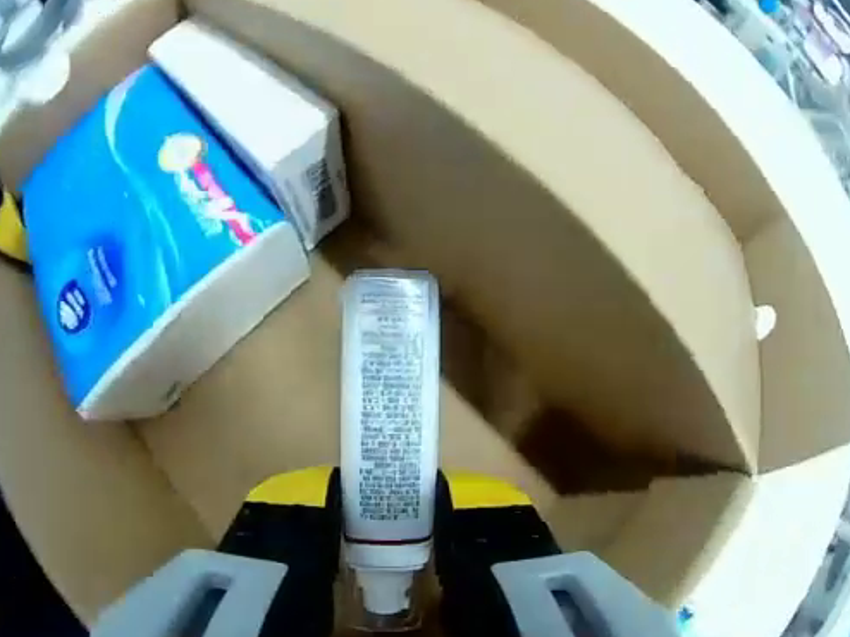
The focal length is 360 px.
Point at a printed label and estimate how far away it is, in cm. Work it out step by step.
Position in the image: (391, 405)
Edge pixels: (362, 401), (420, 401)
Apparent size = 420 - 362 = 58 px
True size ≈ 1.7 cm
Distance = focal length · true size / apparent size = 360 · 1.7 / 58 = 10.6 cm
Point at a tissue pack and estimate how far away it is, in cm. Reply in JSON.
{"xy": [148, 241], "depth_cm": 9.4}
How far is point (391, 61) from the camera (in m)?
0.069
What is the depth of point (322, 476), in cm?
9.5
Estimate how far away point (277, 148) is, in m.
0.094
